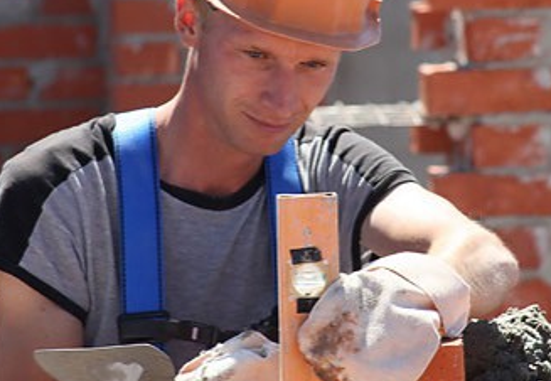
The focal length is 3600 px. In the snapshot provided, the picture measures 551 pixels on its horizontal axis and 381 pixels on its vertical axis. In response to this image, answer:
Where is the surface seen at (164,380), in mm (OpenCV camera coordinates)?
(-153, 260, 4936)

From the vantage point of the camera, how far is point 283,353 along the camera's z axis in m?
4.69

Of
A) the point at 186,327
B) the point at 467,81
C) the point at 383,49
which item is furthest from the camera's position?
the point at 383,49

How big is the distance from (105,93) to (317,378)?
15.4 feet

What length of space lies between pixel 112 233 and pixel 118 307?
0.13m

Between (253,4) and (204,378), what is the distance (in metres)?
1.24

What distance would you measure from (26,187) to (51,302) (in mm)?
236

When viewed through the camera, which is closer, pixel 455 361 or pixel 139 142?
pixel 455 361

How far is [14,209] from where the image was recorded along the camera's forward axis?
6.01m

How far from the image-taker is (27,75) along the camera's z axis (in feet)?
30.6

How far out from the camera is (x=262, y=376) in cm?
492

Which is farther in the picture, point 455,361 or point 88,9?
point 88,9

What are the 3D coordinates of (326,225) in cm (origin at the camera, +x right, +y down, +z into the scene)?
(7, 4, 465)

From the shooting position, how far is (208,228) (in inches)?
249

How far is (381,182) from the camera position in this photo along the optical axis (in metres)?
6.48

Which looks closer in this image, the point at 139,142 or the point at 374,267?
the point at 374,267

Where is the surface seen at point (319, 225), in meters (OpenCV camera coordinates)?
(0.06, 0.04, 4.65)

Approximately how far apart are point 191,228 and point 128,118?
24 centimetres

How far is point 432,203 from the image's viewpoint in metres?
6.40

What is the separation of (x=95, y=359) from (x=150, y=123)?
149 centimetres

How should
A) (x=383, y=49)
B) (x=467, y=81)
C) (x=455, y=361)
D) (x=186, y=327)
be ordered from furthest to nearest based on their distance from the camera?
(x=383, y=49)
(x=467, y=81)
(x=186, y=327)
(x=455, y=361)

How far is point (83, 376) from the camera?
4937 millimetres

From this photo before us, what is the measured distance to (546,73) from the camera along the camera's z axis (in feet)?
28.0
